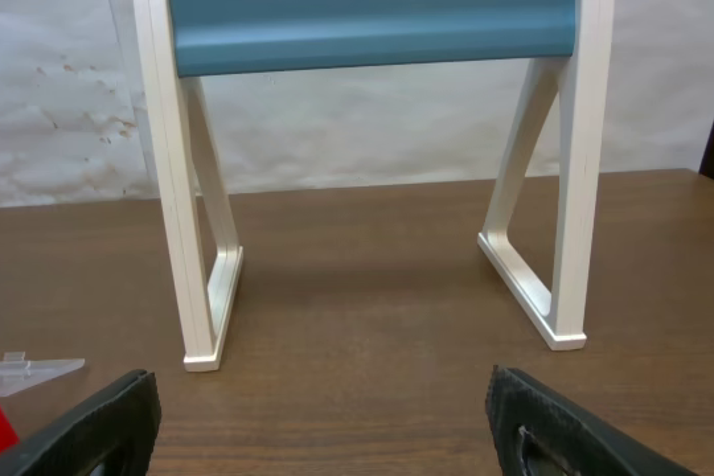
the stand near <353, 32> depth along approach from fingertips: 23.6 cm
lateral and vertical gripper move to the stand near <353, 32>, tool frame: 1.4 cm right and 6.0 cm up
